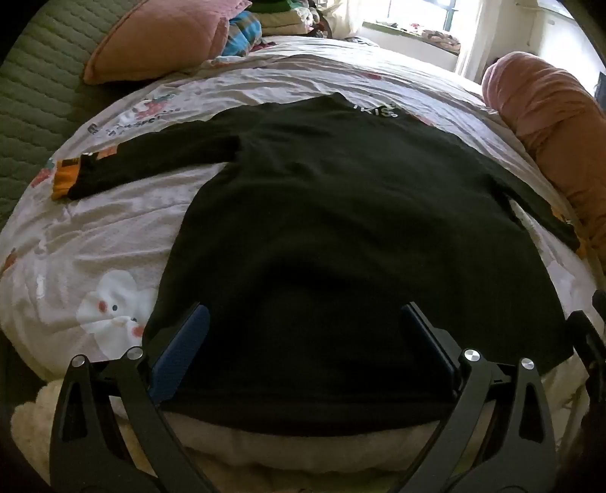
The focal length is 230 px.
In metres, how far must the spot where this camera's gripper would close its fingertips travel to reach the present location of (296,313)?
0.021

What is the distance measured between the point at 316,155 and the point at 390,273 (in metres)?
0.164

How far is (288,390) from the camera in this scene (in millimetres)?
116

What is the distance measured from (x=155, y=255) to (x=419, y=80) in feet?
3.277

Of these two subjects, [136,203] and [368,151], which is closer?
[136,203]

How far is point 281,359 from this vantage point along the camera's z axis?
129 mm

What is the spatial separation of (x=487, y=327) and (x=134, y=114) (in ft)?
2.235

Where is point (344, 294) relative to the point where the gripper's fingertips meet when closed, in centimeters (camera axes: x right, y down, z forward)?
(3.0, 0.1, 2.7)

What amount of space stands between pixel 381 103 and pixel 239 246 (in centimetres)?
44.9

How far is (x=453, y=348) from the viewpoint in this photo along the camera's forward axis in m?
0.067

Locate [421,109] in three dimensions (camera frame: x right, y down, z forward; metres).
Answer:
(0.280, -0.312, 0.433)

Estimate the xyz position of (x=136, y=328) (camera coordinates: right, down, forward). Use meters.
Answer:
(-0.121, 0.063, 0.130)

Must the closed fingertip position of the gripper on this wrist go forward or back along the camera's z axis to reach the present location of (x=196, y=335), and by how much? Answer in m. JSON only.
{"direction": "back", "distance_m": 0.038}

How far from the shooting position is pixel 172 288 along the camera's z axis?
0.476 ft

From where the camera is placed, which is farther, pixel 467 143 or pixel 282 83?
pixel 282 83

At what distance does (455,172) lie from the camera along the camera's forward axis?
0.917 feet

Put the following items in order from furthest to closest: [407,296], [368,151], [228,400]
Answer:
1. [368,151]
2. [407,296]
3. [228,400]

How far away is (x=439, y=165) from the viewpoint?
11.21 inches

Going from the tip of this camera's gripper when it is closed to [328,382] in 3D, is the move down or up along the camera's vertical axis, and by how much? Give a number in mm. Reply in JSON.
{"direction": "down", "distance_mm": 49}

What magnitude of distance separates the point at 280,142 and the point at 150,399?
11.34 inches

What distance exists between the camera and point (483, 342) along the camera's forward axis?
0.449 feet

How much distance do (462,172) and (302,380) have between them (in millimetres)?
345

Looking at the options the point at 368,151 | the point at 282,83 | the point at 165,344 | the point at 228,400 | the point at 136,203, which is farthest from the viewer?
the point at 282,83

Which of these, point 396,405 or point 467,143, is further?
point 467,143

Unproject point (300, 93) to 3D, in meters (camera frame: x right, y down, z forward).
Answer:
(-0.003, -0.302, 0.406)

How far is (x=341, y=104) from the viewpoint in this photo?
1.175 ft

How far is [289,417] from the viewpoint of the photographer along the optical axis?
4.24 inches
